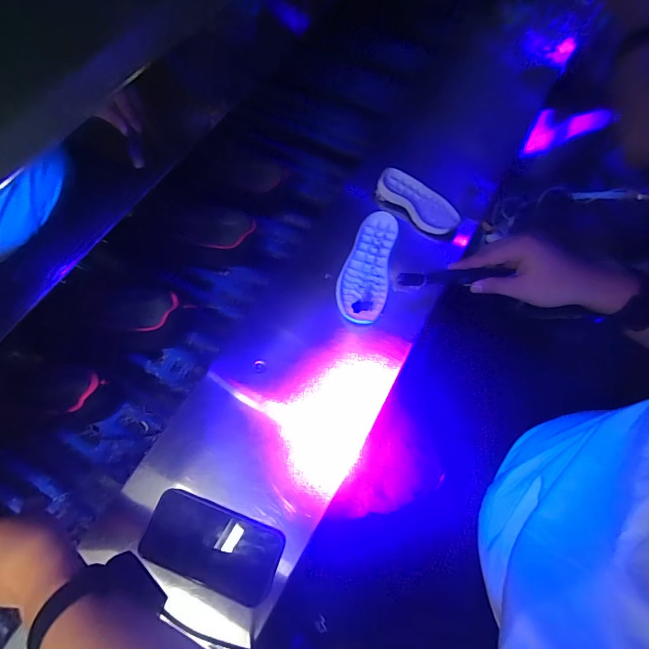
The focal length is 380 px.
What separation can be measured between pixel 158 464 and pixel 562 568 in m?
0.591

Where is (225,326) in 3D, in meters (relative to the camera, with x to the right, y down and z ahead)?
(-0.169, 0.003, 0.638)

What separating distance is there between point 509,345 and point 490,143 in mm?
734

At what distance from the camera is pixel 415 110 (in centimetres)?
108.7

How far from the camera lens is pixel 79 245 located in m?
0.734

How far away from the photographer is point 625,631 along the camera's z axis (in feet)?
0.699

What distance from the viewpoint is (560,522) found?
33.7cm

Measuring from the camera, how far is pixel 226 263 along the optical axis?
2.166 feet

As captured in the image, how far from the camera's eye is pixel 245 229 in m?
0.607

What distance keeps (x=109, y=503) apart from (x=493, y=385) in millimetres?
936

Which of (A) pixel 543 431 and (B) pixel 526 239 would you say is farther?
(A) pixel 543 431

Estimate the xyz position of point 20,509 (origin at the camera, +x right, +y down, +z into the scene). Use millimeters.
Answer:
(-420, 256, 518)

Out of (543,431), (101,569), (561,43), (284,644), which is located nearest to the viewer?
(101,569)

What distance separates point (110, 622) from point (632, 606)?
358 millimetres

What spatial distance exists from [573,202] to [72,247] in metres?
0.854

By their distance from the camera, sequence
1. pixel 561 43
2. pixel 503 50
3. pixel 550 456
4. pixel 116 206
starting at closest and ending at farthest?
pixel 550 456, pixel 116 206, pixel 561 43, pixel 503 50

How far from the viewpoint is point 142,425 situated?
1.838 ft

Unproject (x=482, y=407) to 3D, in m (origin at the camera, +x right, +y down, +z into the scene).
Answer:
(0.447, 0.236, 1.063)

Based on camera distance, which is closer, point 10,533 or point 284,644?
point 10,533

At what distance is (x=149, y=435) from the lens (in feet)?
1.811

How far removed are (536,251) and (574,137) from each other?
0.716 metres

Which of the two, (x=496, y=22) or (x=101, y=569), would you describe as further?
(x=496, y=22)

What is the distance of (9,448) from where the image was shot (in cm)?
55.3
